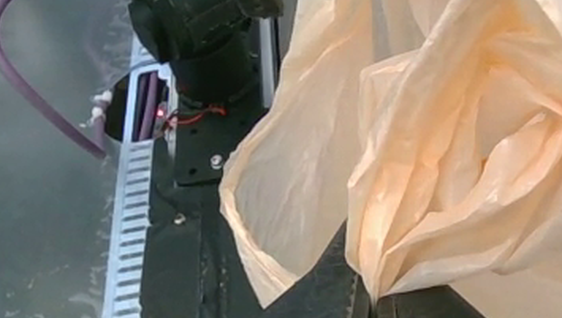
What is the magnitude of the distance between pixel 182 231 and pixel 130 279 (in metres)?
0.05

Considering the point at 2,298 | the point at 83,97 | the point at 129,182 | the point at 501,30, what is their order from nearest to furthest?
the point at 501,30 → the point at 2,298 → the point at 129,182 → the point at 83,97

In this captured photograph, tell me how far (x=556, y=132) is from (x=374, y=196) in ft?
0.09

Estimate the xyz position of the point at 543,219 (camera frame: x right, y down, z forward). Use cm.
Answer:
(3.6, 0.8, 9.0)

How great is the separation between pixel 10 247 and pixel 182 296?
14.8 cm

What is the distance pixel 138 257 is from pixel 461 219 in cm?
44.2

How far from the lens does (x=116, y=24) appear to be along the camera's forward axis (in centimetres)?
68.1

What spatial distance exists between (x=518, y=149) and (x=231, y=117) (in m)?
0.47

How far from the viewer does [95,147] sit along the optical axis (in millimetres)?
579

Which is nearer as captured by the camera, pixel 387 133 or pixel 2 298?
pixel 387 133

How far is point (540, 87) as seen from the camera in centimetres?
9.1

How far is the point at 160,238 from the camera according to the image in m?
0.52

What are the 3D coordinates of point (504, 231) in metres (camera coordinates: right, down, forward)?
(0.031, 0.010, 0.092)

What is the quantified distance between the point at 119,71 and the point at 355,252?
1.870 ft

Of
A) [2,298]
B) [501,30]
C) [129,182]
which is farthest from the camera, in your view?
[129,182]

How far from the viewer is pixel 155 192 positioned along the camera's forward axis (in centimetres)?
54.2

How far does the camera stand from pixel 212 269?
1.609 feet

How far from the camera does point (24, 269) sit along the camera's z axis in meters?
0.53

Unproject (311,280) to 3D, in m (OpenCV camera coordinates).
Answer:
(0.005, 0.019, 0.106)

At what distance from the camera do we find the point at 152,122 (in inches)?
23.33

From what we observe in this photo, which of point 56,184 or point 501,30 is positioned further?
point 56,184

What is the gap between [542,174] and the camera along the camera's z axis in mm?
88
